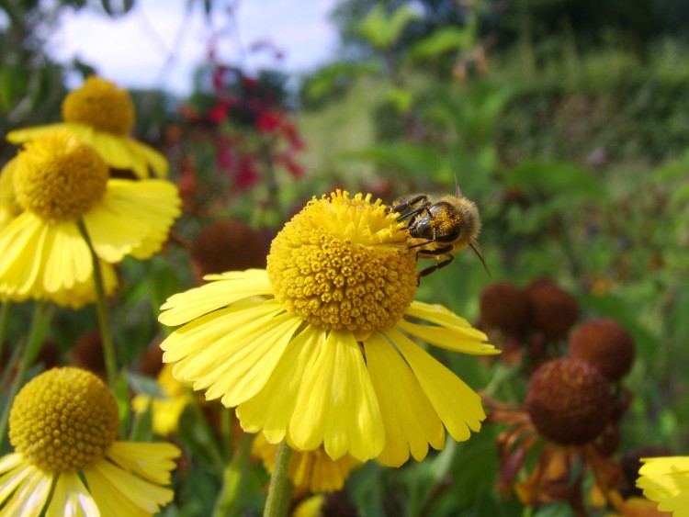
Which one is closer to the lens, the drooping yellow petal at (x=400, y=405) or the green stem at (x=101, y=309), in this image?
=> drooping yellow petal
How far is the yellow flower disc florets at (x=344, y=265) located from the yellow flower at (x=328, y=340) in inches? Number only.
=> 0.4
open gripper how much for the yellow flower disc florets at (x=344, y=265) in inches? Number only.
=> 0.7
